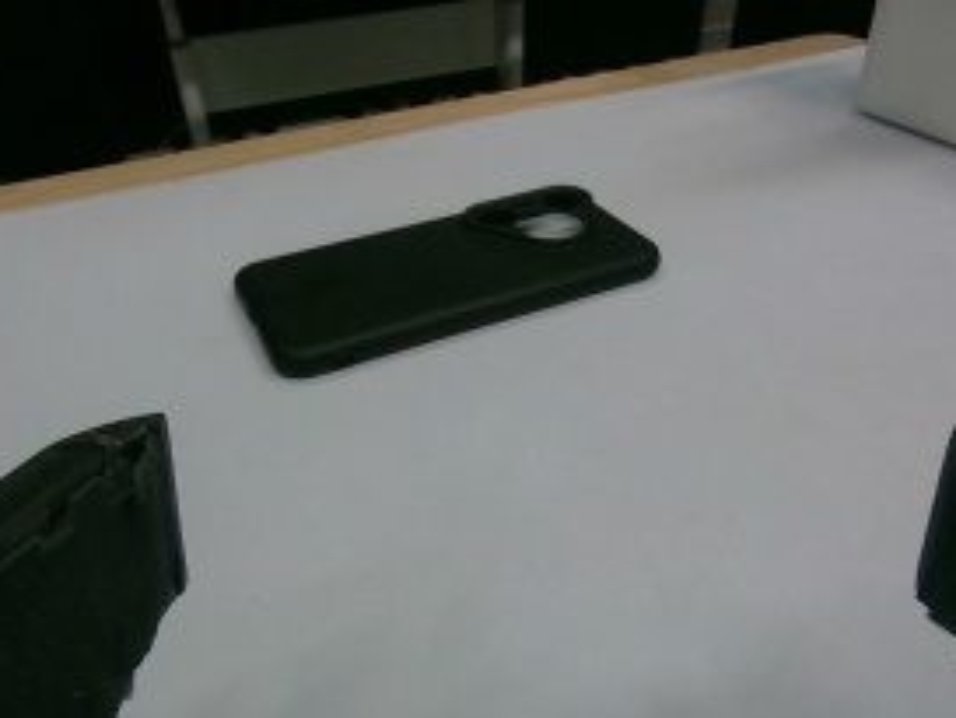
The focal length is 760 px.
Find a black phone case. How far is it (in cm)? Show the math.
Pixel: (358, 299)
Endpoints: (257, 326), (633, 228)
Size in the image = √((633 - 257)² + (326 - 228)²) = 389 px
Actual size ≈ 16.2 cm
Distance from the camera = focal length · actual size / size in the image = 760 · 16.2 / 389 = 31.7 cm
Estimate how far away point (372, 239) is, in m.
0.33
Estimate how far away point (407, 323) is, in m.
0.28
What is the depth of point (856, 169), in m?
0.40
